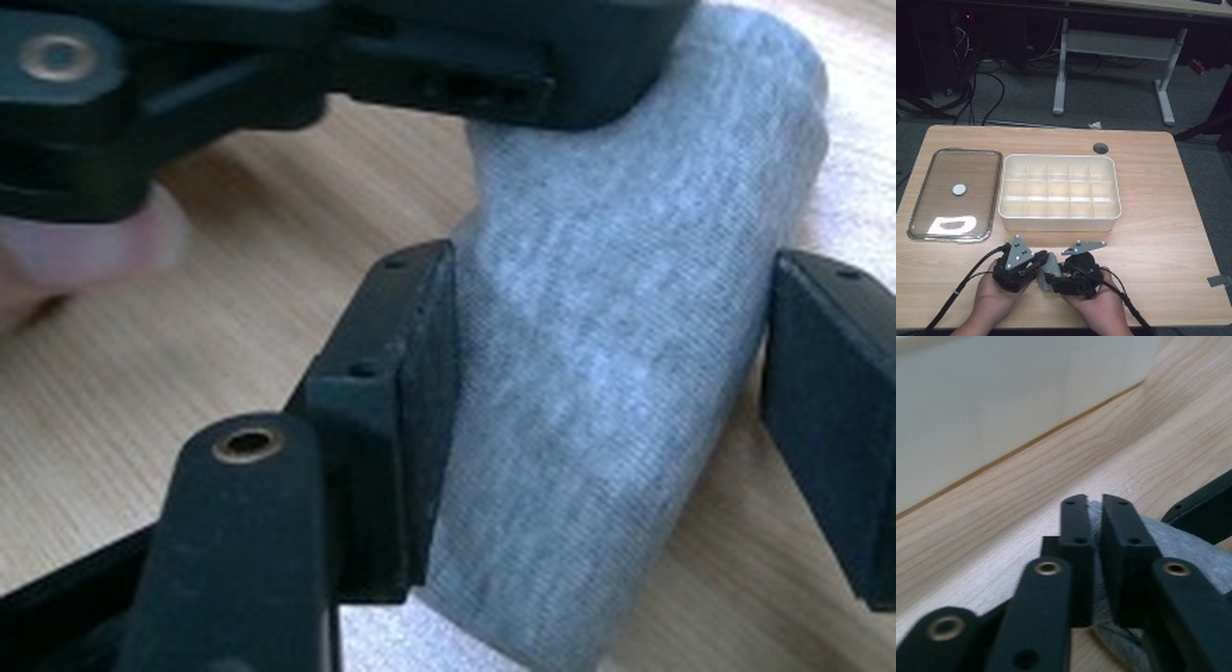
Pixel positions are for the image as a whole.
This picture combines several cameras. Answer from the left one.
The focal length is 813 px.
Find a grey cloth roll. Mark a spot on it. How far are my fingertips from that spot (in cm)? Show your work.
Where the fingertips would meet: at (610, 346), depth: about 11.2 cm
Grey cloth roll: at (625, 379), depth: about 8.5 cm
Forward = object depth - fingertip depth = 8.5 - 11.2 = -2.7 cm
Right of the fingertips: about -0.1 cm
Down from the fingertips: about 0.2 cm
Distance = sqrt(forward^2 + right^2 + down^2) = sqrt((-2.7)^2 + (-0.1)^2 + 0.2^2) = 2.7 cm
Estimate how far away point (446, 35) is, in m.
0.09
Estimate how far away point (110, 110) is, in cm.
7.0
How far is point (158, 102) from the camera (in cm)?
7.6
